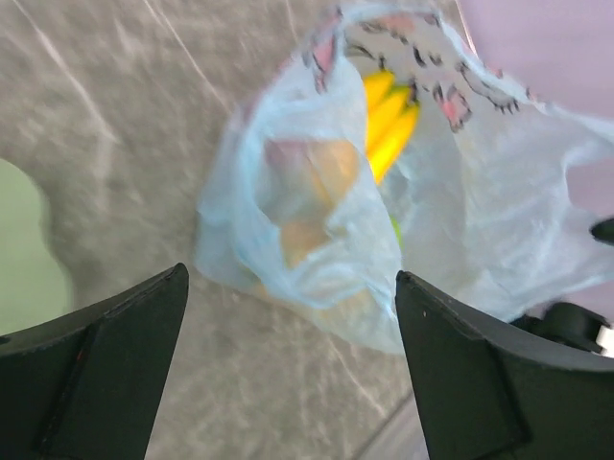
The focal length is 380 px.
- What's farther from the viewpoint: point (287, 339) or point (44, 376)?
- point (287, 339)
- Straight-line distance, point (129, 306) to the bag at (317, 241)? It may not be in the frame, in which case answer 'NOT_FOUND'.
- 16.9 cm
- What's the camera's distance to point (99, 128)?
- 32.0 cm
